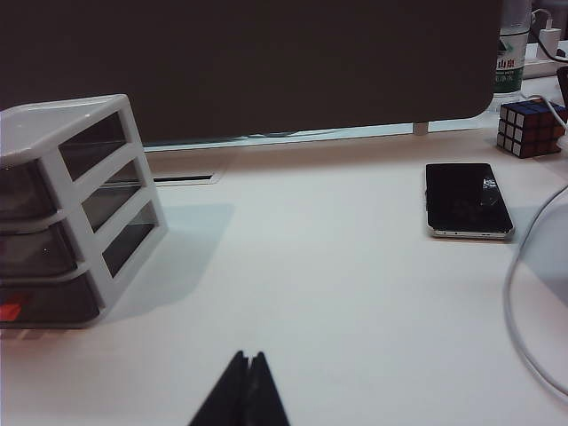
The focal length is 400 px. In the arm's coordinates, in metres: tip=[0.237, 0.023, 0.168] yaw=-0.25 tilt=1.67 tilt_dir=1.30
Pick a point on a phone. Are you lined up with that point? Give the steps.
Phone: at (465, 198)
Where the gripper would land if lowered vertically: below the picture
Gap right in the picture ≈ 0.185 m
Gap up in the picture ≈ 0.340 m
Picture right, in the arm's axes = (cos(yaw), sin(yaw)) = (cos(-0.25), sin(-0.25)) = (0.969, -0.247)
Picture up, in the arm's axes = (-sin(yaw), cos(yaw)) = (0.247, 0.969)
Move = gap right · picture right + gap up · picture up = 0.185 · (0.969, -0.247) + 0.340 · (0.247, 0.969) = (0.263, 0.284) m
Goal = tip + move = (0.237, 0.023) + (0.263, 0.284) = (0.500, 0.307) m
Length of the move = √(0.263² + 0.284²) = 0.387 m
Lined up (within 0.02 m)? 0.387 ≥ 0.02, so no
